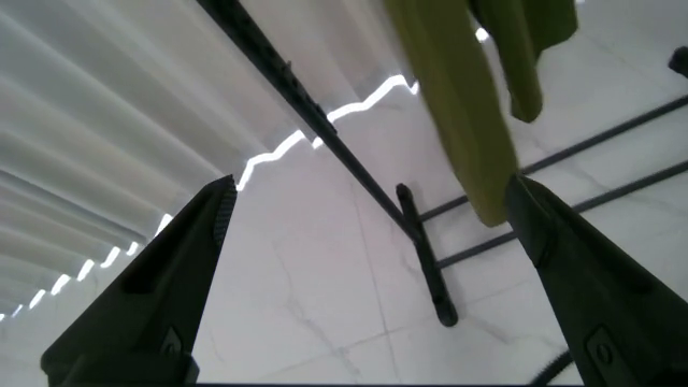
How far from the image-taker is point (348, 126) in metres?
1.300

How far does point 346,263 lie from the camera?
99.1 cm

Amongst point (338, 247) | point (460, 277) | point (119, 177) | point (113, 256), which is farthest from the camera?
point (113, 256)

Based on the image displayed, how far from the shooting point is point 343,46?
1159mm

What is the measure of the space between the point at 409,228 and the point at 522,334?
0.312 meters

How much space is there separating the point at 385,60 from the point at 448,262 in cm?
73.4

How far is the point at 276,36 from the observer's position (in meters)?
1.099

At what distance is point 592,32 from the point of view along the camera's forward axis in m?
0.986

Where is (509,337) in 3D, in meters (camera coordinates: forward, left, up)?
(0.714, -0.341, -0.293)

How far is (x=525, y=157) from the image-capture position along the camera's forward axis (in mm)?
897

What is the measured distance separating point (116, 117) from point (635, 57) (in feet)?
4.987

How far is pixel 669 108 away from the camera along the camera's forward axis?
2.542 ft

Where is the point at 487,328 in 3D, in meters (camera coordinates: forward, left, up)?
(0.741, -0.308, -0.285)

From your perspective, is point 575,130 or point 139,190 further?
point 139,190

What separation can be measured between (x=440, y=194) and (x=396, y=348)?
41.5 centimetres

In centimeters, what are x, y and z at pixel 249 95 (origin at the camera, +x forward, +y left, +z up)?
(121.7, 32.2, 34.5)

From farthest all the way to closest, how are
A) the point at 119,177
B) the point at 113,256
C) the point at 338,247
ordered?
the point at 113,256 → the point at 119,177 → the point at 338,247

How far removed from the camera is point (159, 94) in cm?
114.4

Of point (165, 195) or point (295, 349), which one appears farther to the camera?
point (165, 195)

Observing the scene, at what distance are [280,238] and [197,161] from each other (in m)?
0.484

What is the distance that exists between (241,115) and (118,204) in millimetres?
652

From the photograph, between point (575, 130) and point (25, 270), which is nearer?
point (575, 130)

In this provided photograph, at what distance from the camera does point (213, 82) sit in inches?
45.48
